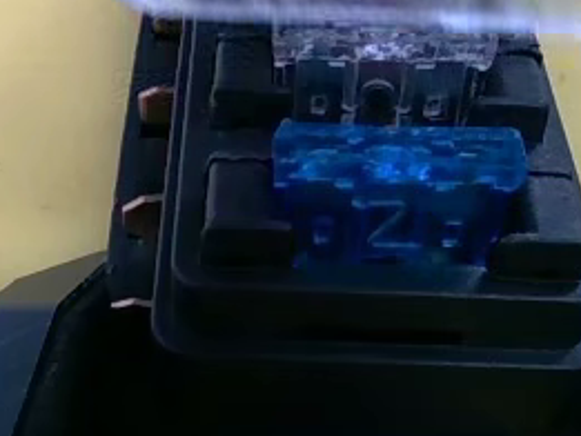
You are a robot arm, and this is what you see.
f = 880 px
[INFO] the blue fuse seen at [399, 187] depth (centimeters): 7
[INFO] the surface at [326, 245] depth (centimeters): 8
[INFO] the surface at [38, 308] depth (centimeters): 8
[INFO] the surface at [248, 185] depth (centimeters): 8
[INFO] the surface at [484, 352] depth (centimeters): 8
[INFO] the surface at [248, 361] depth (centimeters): 7
